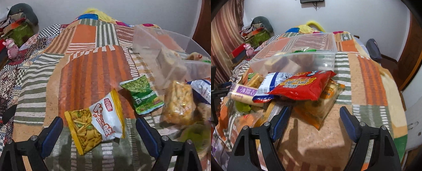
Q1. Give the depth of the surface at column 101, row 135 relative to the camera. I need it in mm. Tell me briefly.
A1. Somewhere near 108mm.

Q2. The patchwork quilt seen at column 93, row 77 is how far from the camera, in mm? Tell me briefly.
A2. Depth: 193mm.

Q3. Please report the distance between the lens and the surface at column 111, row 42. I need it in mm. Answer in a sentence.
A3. The depth is 418mm.

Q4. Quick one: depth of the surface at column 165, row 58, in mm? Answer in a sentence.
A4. I'd say 138mm.

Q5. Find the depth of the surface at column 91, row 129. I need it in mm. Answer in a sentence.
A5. The surface at column 91, row 129 sits about 112mm away.

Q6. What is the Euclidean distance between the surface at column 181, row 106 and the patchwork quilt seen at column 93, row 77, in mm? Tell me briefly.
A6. Best guess: 168mm.

